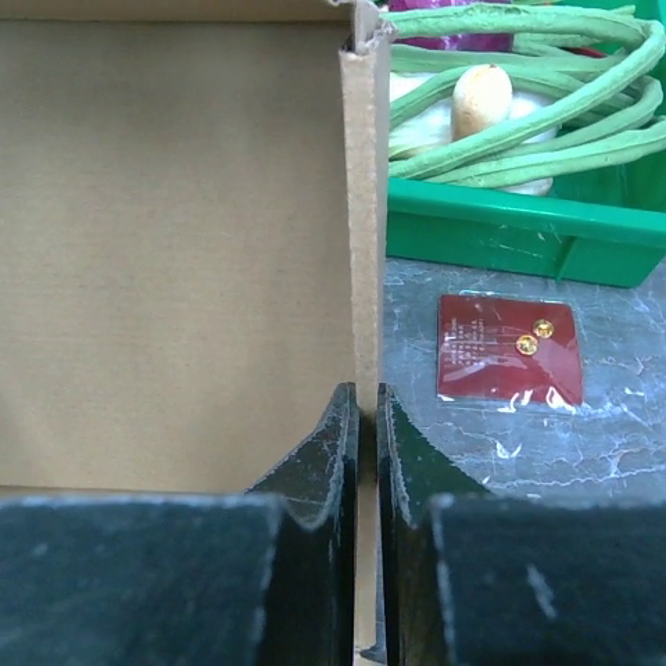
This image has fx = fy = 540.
> what is distance of the small red card to the camera
Approximately 27.3 centimeters.
> What would you say the width of the small red card is?
Approximately 7.1 centimeters.
